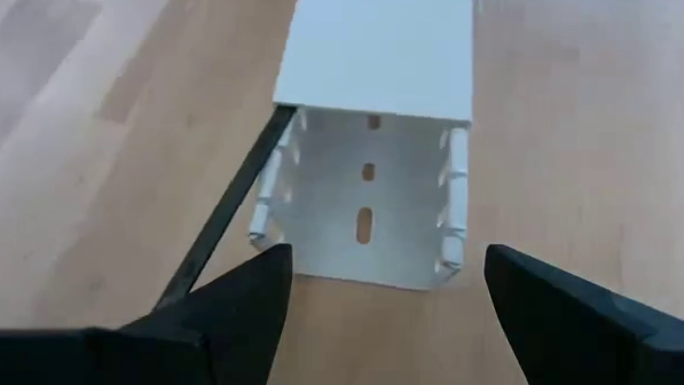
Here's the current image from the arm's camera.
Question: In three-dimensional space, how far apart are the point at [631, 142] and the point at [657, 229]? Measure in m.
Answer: 0.034 meters.

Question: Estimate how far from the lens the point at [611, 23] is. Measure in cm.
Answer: 16.1 centimeters.

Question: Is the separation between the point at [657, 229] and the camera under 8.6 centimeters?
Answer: No.

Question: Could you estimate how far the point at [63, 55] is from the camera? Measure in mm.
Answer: 162 millimeters.

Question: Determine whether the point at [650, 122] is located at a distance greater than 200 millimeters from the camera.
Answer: No.

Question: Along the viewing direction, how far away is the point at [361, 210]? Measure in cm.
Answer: 13.2 centimeters.

